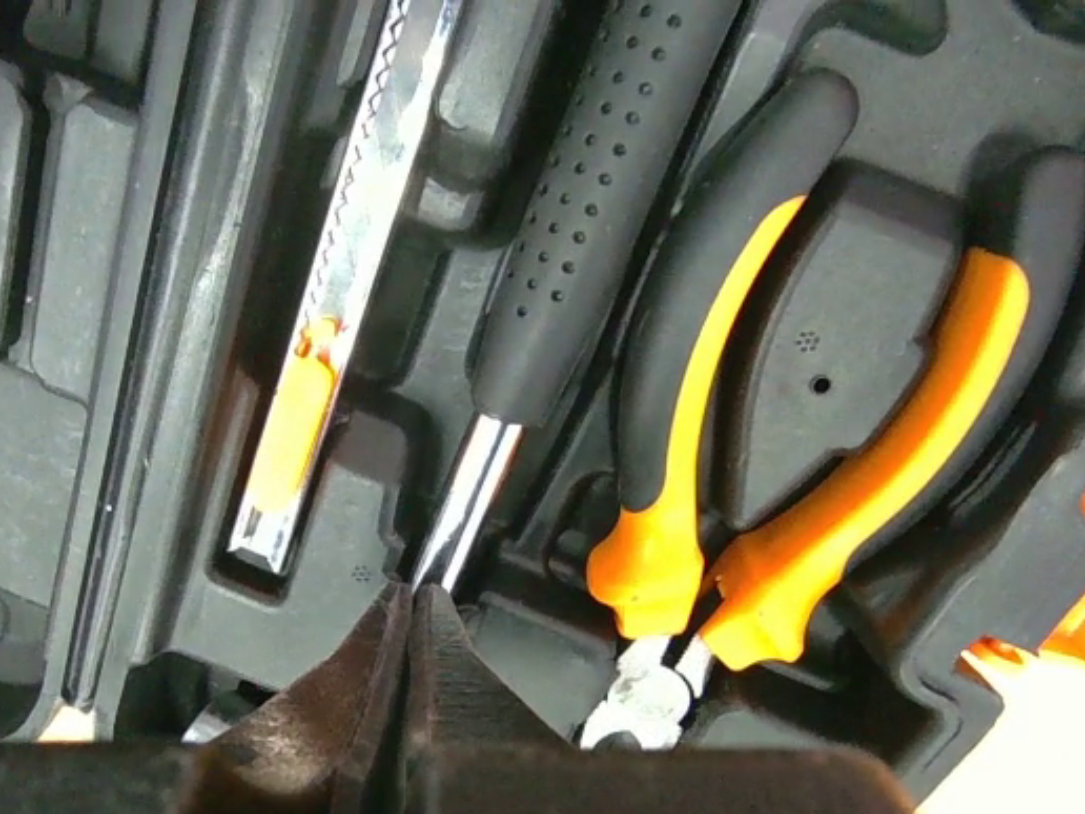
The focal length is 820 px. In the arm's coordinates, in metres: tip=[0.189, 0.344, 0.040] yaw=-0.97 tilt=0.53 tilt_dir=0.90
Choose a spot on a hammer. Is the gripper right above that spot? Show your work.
Hammer: at (594, 190)
Going straight down, the gripper lands at: (418, 599)
Error right in the picture ≈ 0.027 m
Error up in the picture ≈ 0.071 m
Picture right, in the arm's axes = (cos(yaw), sin(yaw)) = (cos(-0.97), sin(-0.97)) = (0.565, -0.825)
Picture up, in the arm's axes = (-sin(yaw), cos(yaw)) = (0.825, 0.565)
Move = error right × picture right + error up × picture up = 0.027 × (0.565, -0.825) + 0.071 × (0.825, 0.565) = (0.074, 0.018) m
Goal = tip + move = (0.189, 0.344) + (0.074, 0.018) = (0.263, 0.362) m
Length of the move = √(0.074² + 0.018²) = 0.076 m
Lined up (within 0.02 m)? 0.076 ≥ 0.02, so no
